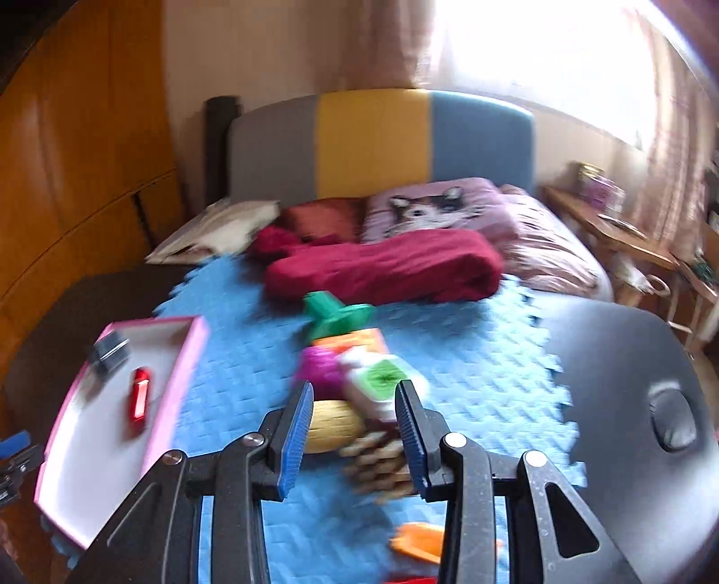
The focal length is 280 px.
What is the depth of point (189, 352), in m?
0.263
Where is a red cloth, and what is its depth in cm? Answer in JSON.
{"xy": [438, 264], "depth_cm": 30.5}
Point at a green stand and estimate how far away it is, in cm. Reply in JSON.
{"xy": [333, 319], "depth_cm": 27.7}
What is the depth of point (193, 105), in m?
0.911
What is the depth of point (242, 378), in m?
0.267
